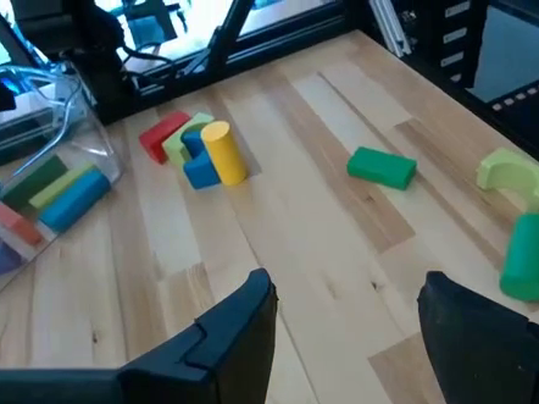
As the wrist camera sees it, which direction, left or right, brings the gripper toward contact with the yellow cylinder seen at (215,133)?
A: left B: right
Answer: A
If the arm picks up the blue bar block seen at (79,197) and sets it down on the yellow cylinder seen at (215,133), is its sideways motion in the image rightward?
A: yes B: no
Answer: A
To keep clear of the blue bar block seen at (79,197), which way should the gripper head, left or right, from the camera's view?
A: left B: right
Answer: B
